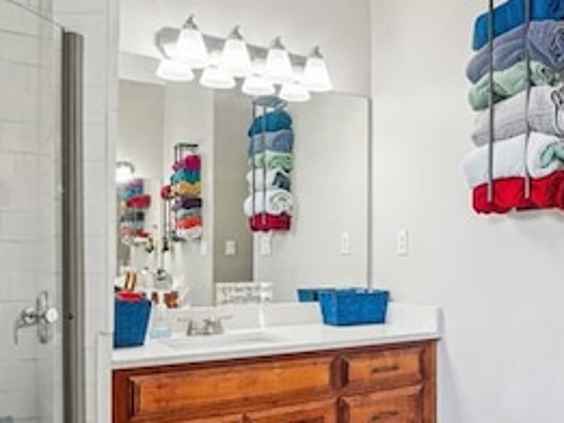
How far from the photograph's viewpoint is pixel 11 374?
7.14 feet

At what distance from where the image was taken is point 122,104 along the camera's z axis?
112 inches

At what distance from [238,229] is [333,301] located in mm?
535

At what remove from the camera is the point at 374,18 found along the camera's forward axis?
3348 mm

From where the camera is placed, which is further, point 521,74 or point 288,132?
point 288,132

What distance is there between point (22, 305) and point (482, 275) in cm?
158

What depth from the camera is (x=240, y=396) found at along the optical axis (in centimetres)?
237

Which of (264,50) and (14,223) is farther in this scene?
(264,50)

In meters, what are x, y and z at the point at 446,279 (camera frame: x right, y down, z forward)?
(0.71, 0.29, 2.74)

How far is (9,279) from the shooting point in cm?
218

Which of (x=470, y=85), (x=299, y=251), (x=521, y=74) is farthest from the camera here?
(x=299, y=251)

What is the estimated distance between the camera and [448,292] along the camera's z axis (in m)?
2.72

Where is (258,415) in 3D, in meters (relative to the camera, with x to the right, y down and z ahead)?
(-0.08, 0.74, 2.39)

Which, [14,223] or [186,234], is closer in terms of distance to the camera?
[14,223]

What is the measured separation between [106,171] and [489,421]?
1.64 m

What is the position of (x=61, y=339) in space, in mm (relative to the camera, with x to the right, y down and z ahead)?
(-631, 391, 2120)

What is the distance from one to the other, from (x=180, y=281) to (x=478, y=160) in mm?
1362

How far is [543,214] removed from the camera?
87.4 inches

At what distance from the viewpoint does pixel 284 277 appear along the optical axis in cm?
312

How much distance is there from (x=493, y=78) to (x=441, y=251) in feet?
2.65

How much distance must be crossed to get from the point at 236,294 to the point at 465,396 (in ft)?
3.63

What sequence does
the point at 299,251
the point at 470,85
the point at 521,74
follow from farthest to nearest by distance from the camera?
the point at 299,251
the point at 470,85
the point at 521,74

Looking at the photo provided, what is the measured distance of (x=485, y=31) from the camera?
93.2 inches
